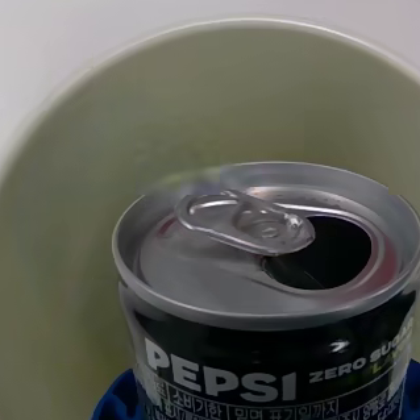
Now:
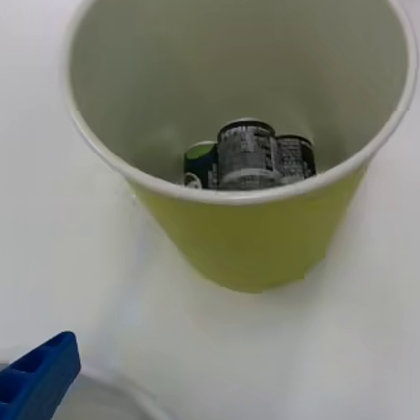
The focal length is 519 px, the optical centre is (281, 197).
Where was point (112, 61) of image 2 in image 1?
[82, 170]
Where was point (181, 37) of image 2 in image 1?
[200, 124]
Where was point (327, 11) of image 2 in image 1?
[417, 164]
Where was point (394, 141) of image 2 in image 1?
out of view
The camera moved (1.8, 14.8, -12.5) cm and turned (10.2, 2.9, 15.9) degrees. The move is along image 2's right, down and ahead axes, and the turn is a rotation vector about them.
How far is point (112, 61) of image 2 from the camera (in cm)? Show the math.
Same point in image 1: (82, 170)
Lens distortion: small
With the camera's turn undone = (82, 170) rotated by (-10.2, -2.9, -15.9) degrees = (61, 324)
Disparity in y = 324 − 61 = 263 px
Pixels from centre = 324 − 197 = 127 px
Depth = (focal length × move down − pixels from centre × move ahead) ÷ disparity = (519 × 14.8 − 127 × (-12.5)) ÷ 263 = (7681.2 − (-1587.5)) ÷ 263 = 9268.7 ÷ 263 = 35.2 cm
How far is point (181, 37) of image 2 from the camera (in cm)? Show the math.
Same point in image 1: (200, 124)
Lens distortion: small
With the camera's turn undone = (200, 124) rotated by (-10.2, -2.9, -15.9) degrees = (169, 244)
Disparity in y = 244 − 37 = 207 px
Pixels from centre = 244 − 197 = 47 px
Depth = (focal length × move down − pixels from centre × move ahead) ÷ disparity = (519 × 14.8 − 47 × (-12.5)) ÷ 207 = (7681.2 − (-587.5)) ÷ 207 = 8268.7 ÷ 207 = 39.9 cm
